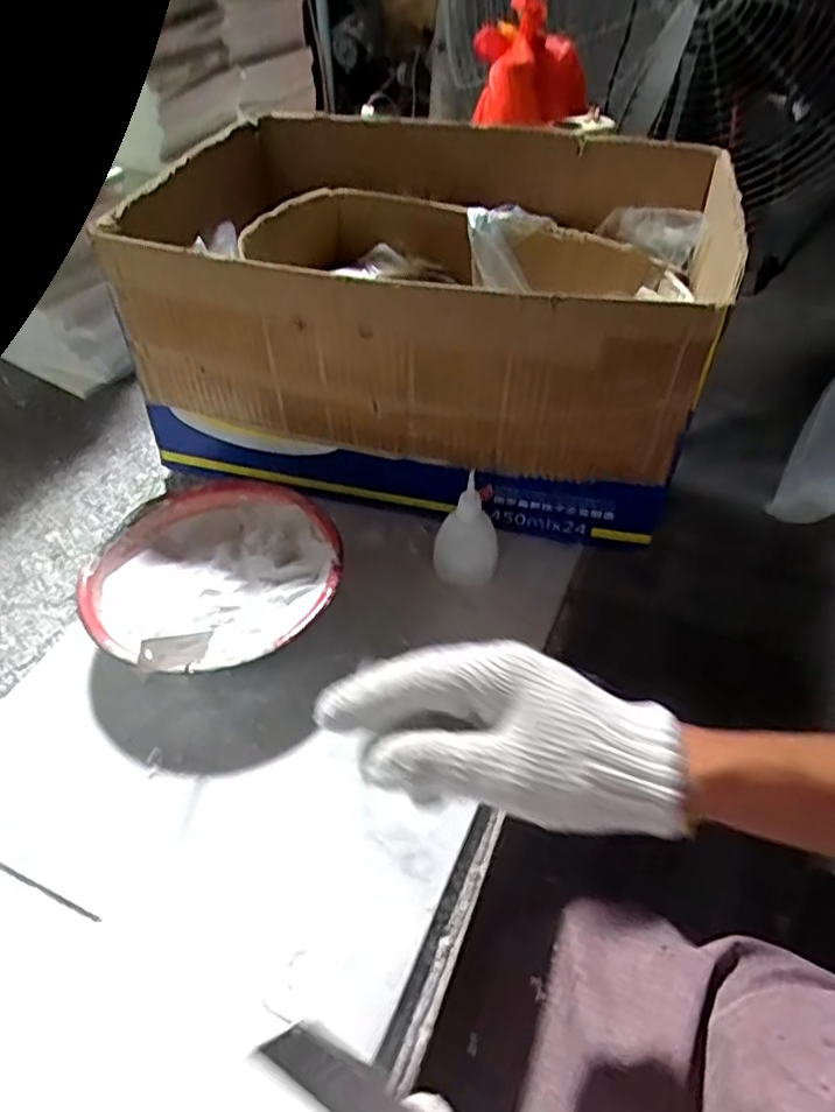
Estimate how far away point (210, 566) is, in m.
0.471
